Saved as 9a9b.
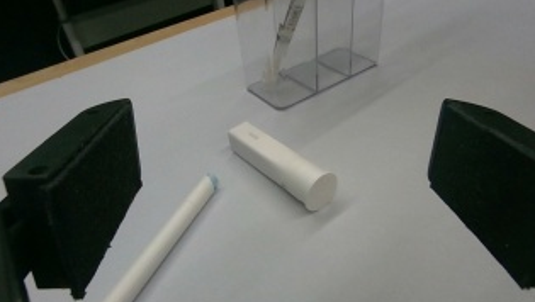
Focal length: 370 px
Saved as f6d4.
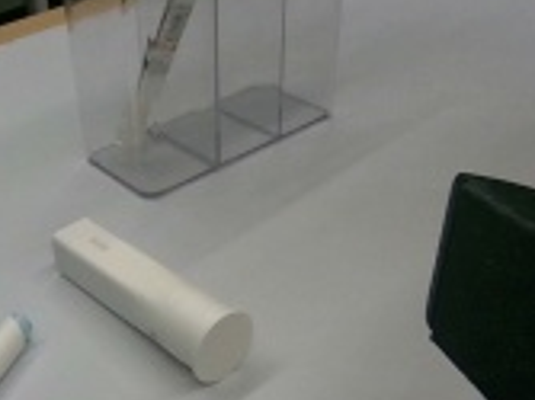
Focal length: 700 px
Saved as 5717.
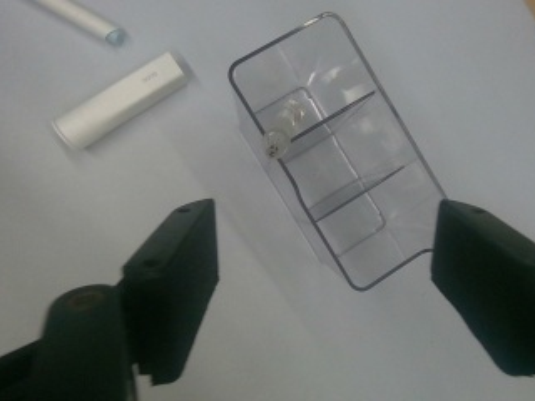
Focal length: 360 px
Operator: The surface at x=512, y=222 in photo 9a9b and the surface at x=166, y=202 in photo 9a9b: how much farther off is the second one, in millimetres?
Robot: 177 mm
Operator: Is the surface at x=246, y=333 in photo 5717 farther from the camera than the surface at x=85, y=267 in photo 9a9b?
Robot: Yes
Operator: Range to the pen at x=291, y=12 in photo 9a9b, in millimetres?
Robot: 279 mm
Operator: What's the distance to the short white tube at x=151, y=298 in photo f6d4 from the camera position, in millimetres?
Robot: 241 mm
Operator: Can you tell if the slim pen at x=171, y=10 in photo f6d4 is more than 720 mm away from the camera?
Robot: No
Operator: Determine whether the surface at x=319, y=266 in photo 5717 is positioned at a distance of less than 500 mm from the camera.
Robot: Yes
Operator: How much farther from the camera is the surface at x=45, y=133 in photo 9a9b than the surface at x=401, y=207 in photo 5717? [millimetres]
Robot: 97 mm
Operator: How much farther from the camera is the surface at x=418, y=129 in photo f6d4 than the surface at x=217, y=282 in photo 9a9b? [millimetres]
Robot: 188 mm
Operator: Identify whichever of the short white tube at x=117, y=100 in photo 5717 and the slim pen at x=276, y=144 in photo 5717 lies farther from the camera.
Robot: The short white tube
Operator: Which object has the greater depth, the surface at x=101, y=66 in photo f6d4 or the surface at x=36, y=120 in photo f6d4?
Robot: The surface at x=36, y=120 in photo f6d4
